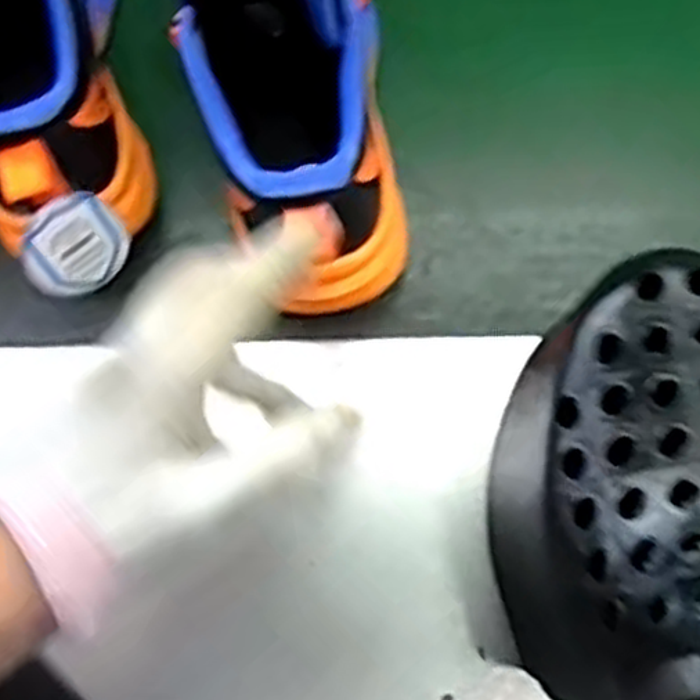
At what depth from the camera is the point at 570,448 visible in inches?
12.43

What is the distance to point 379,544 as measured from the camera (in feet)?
1.49

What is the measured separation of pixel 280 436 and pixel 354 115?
172 millimetres

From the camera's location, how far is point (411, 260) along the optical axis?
0.50m

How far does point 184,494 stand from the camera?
30.3 cm

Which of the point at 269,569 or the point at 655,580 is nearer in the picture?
the point at 655,580

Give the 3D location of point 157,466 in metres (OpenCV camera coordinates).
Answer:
(-0.058, 0.035, 0.305)

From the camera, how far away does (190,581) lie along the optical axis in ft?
1.48

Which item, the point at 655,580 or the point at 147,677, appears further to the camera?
the point at 147,677

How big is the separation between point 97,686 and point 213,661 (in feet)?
0.16

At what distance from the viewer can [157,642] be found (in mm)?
440

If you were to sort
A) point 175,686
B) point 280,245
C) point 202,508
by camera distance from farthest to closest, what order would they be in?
point 175,686 → point 280,245 → point 202,508

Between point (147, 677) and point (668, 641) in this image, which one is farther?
point (147, 677)

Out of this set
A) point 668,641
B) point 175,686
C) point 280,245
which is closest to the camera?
point 668,641

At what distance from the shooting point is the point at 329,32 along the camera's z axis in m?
0.43

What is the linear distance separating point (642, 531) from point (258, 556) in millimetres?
209

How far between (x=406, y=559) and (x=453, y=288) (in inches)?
5.34

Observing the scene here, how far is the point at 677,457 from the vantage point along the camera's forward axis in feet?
0.97

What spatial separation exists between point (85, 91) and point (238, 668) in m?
0.26

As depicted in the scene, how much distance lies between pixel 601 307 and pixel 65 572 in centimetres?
18.4

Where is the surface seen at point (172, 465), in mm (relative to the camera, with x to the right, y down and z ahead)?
(-53, 35, 306)

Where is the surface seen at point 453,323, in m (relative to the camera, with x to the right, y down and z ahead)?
(0.051, -0.013, 0.491)

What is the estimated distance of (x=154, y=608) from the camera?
0.44 metres
